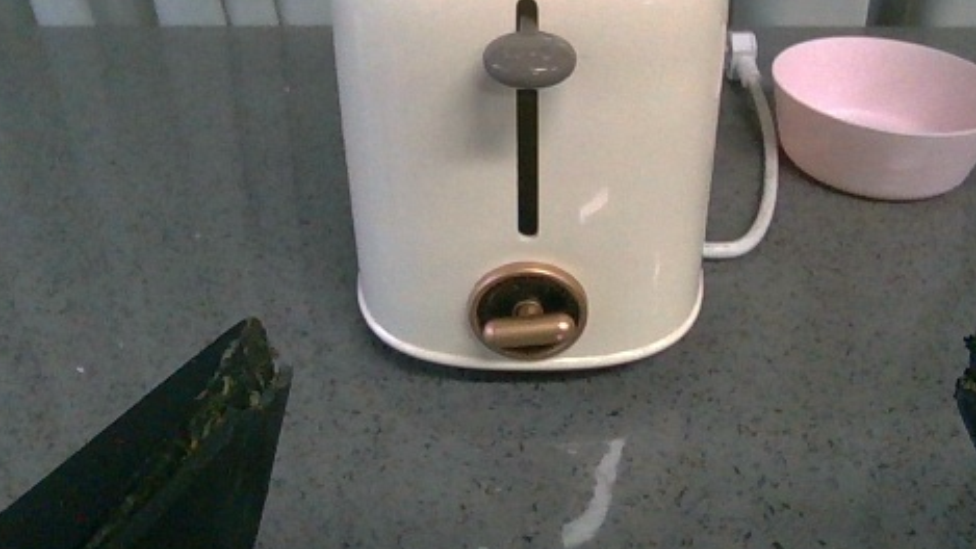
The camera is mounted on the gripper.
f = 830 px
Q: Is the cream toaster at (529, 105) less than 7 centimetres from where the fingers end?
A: No
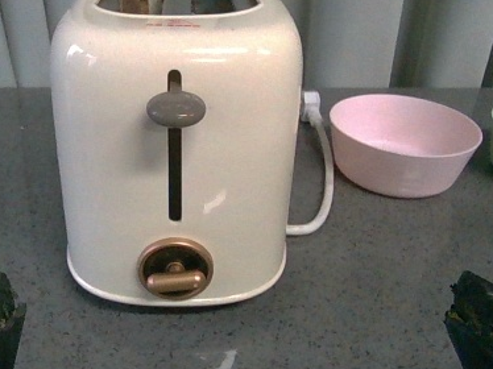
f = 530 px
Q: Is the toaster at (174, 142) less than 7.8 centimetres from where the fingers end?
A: No
